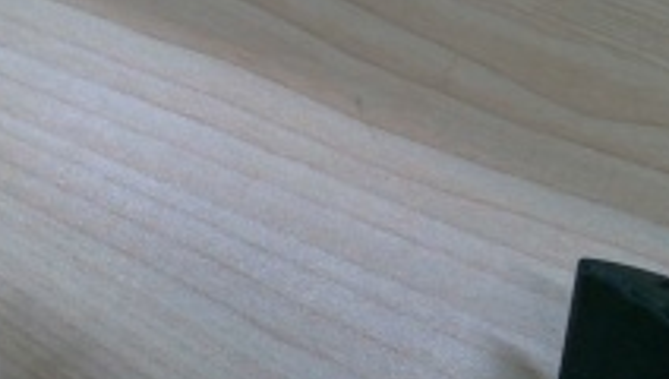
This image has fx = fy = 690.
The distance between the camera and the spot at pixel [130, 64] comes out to 0.130 meters.
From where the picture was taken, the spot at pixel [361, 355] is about 0.105 meters away.
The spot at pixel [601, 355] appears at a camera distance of 0.084 meters.
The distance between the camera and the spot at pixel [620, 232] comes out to 0.125 meters.
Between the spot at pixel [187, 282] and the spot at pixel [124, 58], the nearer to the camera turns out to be the spot at pixel [187, 282].
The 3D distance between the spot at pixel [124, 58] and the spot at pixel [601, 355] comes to 0.096 meters.
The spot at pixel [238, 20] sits 0.140 meters from the camera.
